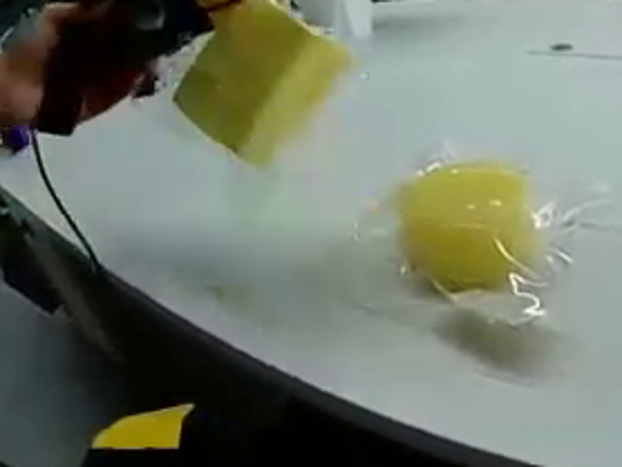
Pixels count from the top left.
The yellow silicone block at pixel (262, 77) or the surface at (423, 18): which one is nearer the camera?
Should be the yellow silicone block at pixel (262, 77).

the surface at (598, 463) further than 30 cm from cam
Return a boolean.
False

Find the distance between the surface at (388, 407) and the camera.
Around 20.1 cm.

How far away from the viewer does the surface at (569, 334) sit?
It's roughly 19.6 cm from the lens.

Pick the nearer of the surface at (388, 48) and the surface at (135, 21).
Going with the surface at (135, 21).

what is distance of the surface at (323, 331) to the camera
I'd say 25.4 cm.

Give the 3D distance separating the yellow silicone block at pixel (262, 77) and the surface at (569, 334).
Best guess: 21.0 cm.

Using depth, how far is the surface at (135, 21) from the surface at (388, 407)?
It comes to 26.4 cm.

